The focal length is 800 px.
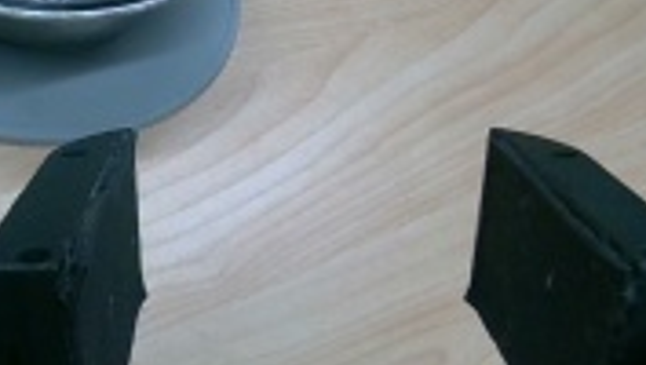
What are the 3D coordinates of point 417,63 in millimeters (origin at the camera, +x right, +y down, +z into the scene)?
(40, -51, 347)

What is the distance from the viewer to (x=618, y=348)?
0.267 ft

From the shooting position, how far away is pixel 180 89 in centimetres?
29.8

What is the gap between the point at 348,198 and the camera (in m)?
0.296

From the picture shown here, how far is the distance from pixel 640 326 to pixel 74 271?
57 mm

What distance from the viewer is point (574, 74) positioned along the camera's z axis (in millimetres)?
373

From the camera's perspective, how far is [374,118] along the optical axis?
322mm

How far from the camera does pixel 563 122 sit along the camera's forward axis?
354 mm

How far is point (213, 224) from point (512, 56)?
0.561ft

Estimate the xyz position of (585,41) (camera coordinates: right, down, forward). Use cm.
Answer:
(12.4, -6.6, 38.9)

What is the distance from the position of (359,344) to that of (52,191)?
0.607ft

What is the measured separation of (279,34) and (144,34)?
5.7cm

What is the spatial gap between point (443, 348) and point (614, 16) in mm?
219

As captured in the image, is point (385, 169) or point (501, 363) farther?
point (385, 169)

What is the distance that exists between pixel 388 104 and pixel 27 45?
14.2cm

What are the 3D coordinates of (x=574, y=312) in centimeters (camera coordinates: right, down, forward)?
(2.7, 1.4, 8.9)

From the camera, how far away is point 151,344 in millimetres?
242

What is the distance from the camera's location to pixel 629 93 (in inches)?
14.88

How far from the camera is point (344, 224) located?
28.9 centimetres
